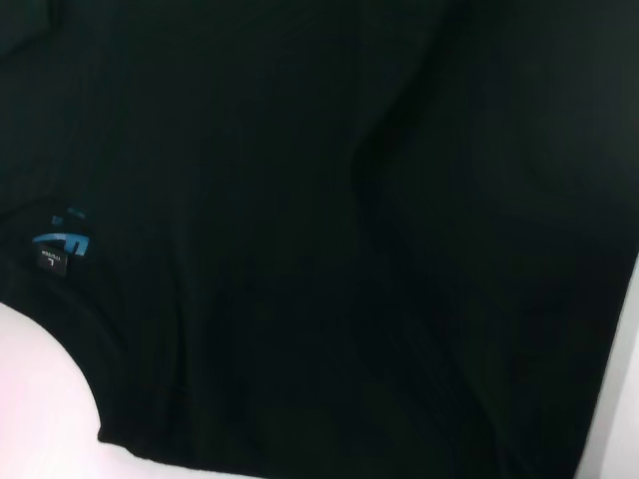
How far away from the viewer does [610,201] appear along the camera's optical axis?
18.8 cm

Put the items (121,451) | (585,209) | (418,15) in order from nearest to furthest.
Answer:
(585,209)
(418,15)
(121,451)

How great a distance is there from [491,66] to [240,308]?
13.6cm

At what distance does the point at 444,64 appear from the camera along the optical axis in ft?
0.72

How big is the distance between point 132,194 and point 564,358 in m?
0.21

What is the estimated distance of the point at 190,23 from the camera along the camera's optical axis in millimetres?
291

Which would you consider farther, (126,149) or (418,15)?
(126,149)

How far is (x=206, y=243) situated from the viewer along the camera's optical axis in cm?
26.7

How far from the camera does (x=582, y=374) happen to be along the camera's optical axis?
0.609 ft

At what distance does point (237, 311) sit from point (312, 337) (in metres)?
0.04

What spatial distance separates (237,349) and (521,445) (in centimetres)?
11.6

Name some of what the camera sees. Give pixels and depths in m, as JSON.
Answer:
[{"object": "shirt", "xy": [349, 250], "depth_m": 0.230}]

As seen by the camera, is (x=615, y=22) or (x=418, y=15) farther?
(x=418, y=15)

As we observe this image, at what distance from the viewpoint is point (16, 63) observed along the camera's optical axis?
356 millimetres

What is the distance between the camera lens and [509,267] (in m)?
0.20

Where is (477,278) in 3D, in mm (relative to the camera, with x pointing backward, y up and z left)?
(-205, -13, -51)

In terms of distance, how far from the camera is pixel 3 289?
331 millimetres

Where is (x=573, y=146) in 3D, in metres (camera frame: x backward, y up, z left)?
(-0.195, 0.030, -0.079)
